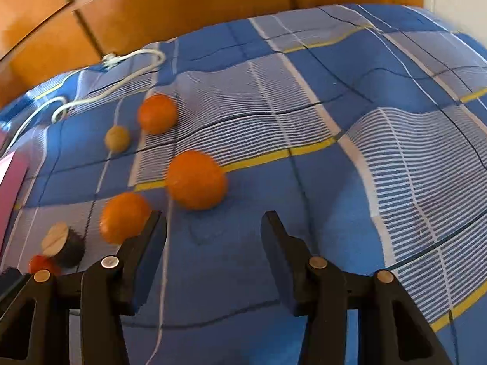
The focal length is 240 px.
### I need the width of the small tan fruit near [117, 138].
2.9 cm

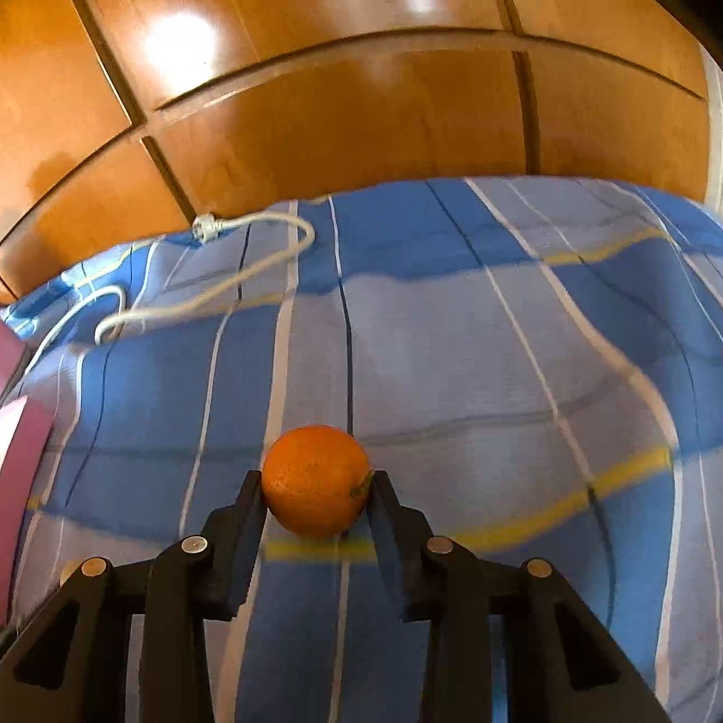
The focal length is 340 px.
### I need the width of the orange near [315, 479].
3.8 cm

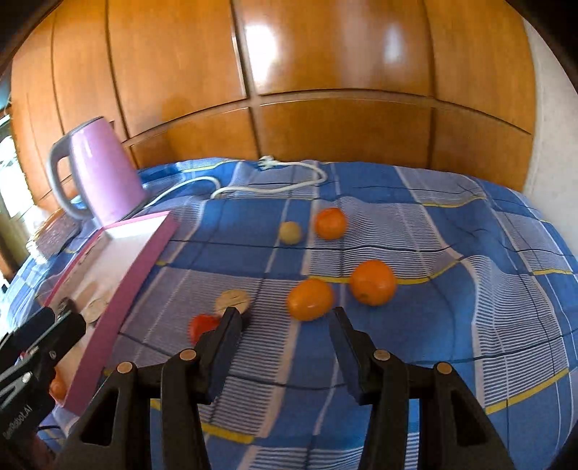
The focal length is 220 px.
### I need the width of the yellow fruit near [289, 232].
2.7 cm

